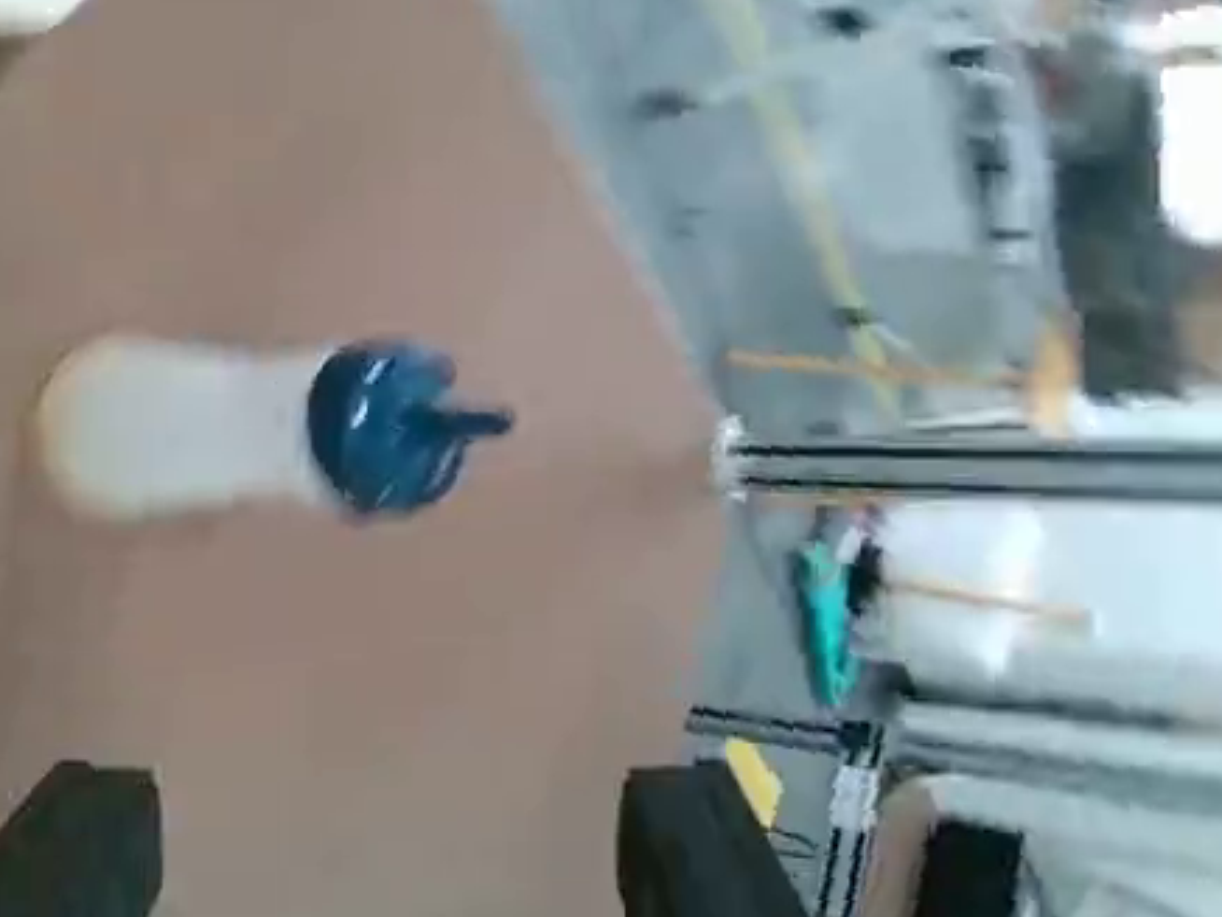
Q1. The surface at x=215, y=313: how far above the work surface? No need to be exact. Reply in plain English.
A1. Measured up from the work surface, the surface at x=215, y=313 is at 0 centimetres.

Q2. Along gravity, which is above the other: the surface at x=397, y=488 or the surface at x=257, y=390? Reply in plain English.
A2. The one that's higher is the surface at x=397, y=488.

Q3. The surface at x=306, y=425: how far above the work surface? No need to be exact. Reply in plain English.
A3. The surface at x=306, y=425 is 14 centimetres above the work surface.

